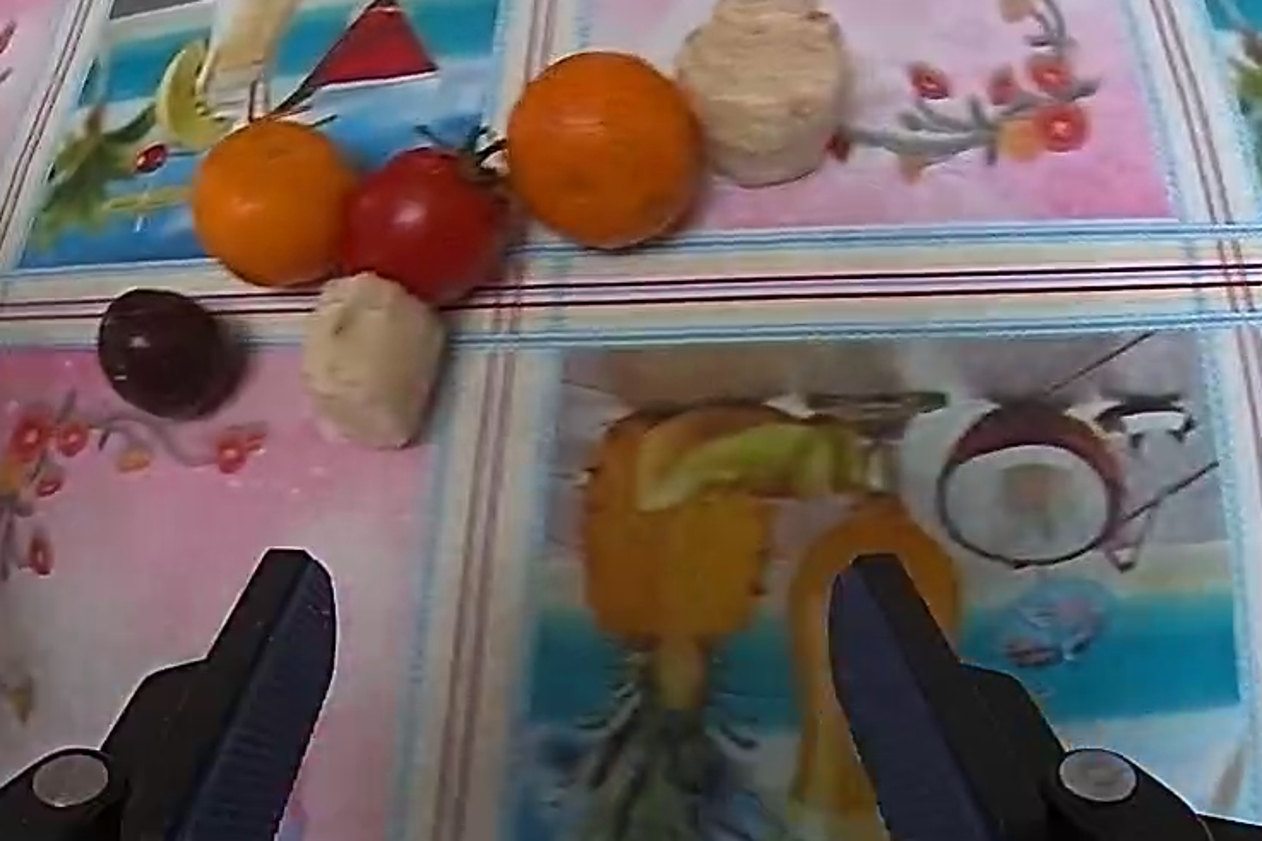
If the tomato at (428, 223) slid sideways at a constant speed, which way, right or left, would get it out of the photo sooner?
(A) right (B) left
B
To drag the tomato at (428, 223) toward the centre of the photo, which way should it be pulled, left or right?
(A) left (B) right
B
